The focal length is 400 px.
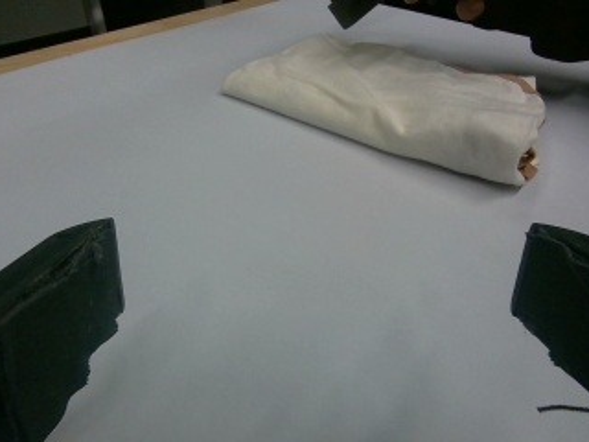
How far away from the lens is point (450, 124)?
0.797ft

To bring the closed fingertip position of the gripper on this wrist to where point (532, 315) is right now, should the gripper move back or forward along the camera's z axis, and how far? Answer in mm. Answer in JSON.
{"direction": "back", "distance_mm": 29}

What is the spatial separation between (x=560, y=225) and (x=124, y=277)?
0.736 feet

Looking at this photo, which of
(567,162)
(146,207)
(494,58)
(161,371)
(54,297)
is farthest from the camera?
(494,58)

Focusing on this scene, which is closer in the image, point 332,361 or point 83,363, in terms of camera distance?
point 83,363

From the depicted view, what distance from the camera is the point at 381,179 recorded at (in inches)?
9.44

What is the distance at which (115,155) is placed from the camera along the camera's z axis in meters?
0.244

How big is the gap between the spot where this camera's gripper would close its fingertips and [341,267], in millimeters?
75

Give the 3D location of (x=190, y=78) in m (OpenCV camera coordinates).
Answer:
(-0.089, -0.122, 0.338)

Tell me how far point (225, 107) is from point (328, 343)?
0.207m

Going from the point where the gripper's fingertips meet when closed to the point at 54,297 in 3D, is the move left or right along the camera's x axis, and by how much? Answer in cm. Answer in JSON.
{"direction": "left", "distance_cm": 4.5}

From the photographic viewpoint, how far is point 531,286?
84mm

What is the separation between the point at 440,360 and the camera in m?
0.154

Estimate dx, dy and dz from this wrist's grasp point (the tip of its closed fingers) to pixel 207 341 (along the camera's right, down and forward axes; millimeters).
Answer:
(-39, 39, 39)

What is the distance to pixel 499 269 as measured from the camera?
0.628 ft

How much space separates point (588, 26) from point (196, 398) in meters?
0.356

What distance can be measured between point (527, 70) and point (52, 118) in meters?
0.421

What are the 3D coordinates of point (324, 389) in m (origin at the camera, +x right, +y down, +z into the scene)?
(0.011, 0.060, 0.142)

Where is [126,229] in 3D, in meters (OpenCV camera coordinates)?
(-0.084, 0.004, 0.196)

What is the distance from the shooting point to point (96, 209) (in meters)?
0.205

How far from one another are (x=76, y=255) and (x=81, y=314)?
11 millimetres

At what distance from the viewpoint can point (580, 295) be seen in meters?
0.074

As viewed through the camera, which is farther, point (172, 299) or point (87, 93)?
point (87, 93)

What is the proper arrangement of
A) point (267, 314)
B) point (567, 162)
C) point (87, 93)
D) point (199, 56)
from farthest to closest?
point (199, 56) → point (87, 93) → point (567, 162) → point (267, 314)

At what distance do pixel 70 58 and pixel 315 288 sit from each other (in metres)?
0.338

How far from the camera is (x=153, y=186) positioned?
8.75 inches

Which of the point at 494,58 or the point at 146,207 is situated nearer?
the point at 146,207
